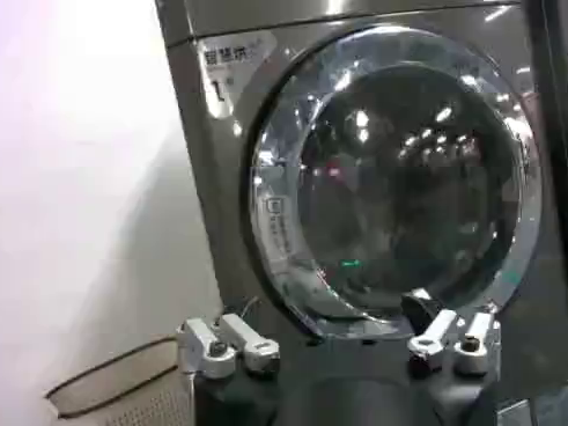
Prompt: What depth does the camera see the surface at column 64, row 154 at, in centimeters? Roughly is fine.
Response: About 140cm.

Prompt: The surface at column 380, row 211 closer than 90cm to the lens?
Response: Yes.

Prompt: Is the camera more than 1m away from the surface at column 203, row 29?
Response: No.

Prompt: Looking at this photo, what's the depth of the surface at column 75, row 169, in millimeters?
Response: Its depth is about 1408mm.

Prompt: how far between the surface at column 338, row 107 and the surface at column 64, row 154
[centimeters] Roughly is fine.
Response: Just about 114cm.

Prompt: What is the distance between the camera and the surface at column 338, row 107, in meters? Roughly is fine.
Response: 0.64m or so.

